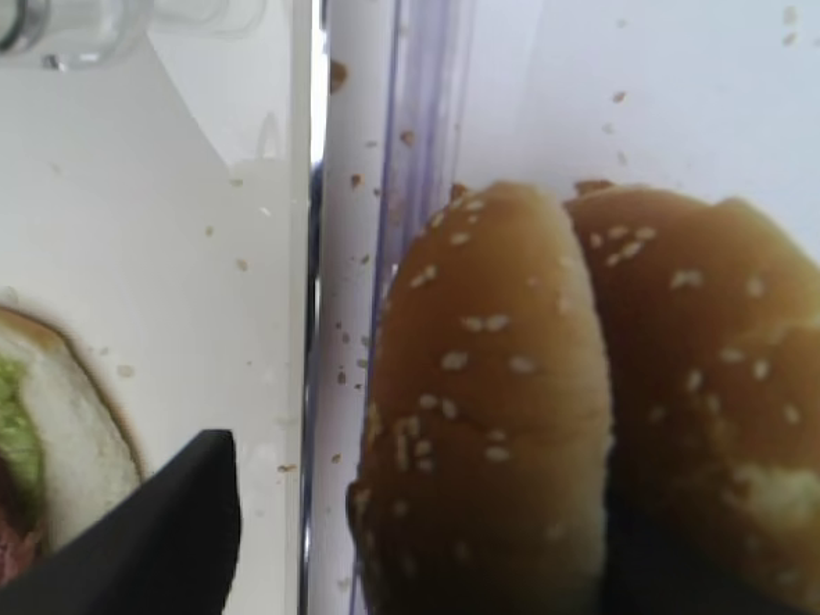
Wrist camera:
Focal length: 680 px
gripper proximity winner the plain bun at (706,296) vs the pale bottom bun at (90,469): The plain bun.
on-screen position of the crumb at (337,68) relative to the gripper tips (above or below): Above.
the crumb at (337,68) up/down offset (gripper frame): Up: 7cm.
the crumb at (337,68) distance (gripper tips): 9cm.
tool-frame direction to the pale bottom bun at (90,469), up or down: Down.
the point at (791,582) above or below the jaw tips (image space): Below.
